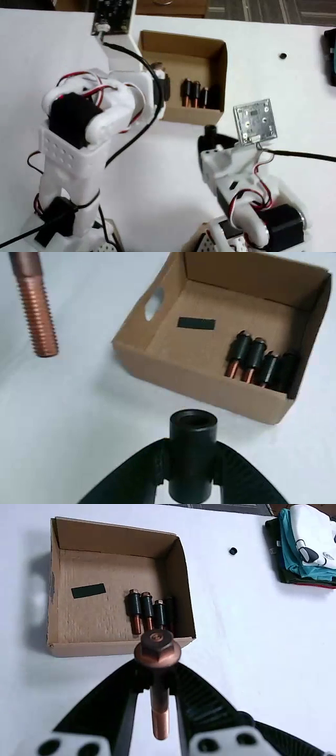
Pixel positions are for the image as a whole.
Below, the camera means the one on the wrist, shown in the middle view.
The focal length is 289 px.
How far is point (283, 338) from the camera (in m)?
0.365
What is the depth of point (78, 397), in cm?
34.4
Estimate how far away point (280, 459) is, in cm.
29.9
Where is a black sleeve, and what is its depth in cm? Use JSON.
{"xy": [192, 438], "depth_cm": 12.4}
